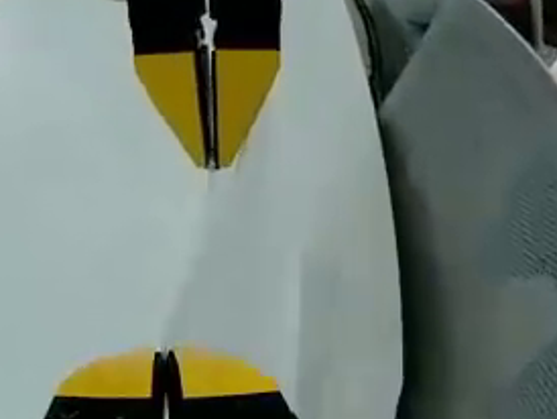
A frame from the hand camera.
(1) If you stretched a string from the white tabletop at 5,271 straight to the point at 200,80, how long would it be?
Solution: Approx. 16.7 in.
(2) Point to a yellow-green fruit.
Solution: Not found.
